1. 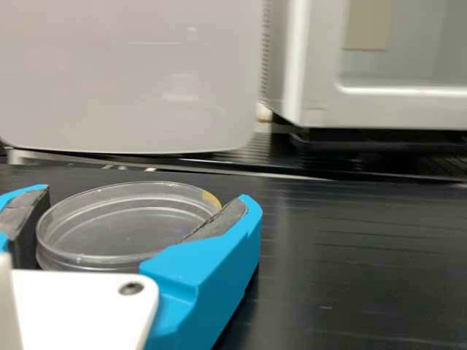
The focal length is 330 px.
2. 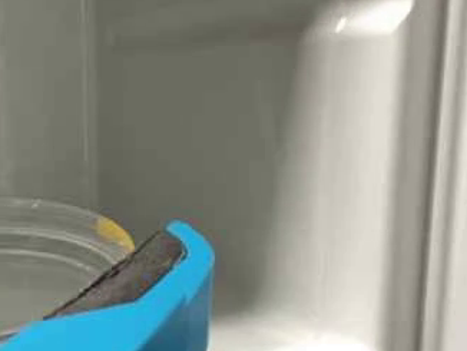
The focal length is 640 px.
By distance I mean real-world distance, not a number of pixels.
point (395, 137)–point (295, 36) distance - 6.2 cm
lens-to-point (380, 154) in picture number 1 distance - 31.8 cm
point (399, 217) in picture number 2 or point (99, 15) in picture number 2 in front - Point (399, 217) in picture number 2
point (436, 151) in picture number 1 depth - 31.7 cm
